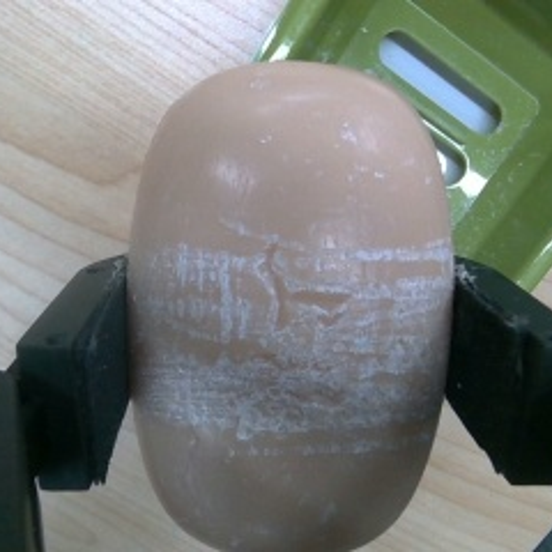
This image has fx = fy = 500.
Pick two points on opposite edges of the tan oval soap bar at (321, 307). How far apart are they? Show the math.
True size ≈ 5.3 cm
Edges: (129, 307), (449, 307)
Apparent size = 449 − 129 = 320 px
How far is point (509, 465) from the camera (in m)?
0.07
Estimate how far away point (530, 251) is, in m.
0.14
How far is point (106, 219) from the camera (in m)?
0.16
